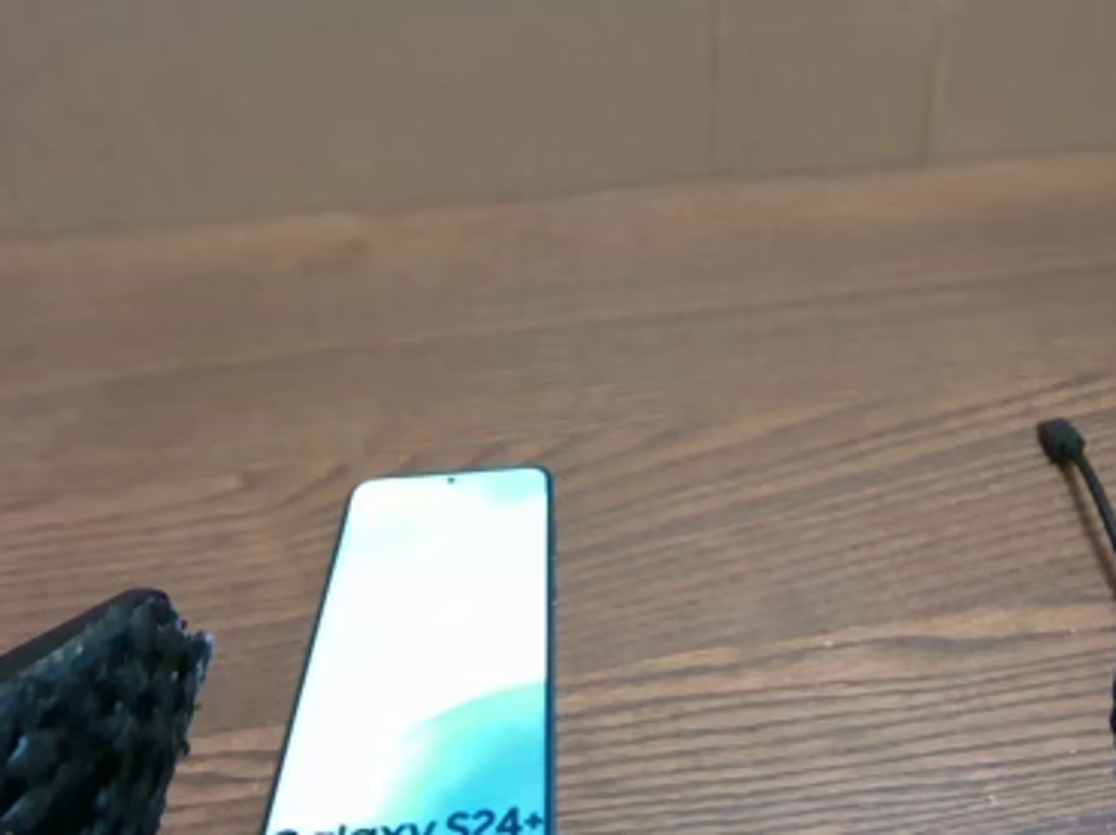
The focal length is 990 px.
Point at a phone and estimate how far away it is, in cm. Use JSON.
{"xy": [412, 763], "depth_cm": 26.6}
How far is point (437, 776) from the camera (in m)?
0.263
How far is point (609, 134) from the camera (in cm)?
62.0
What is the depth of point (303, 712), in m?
0.282
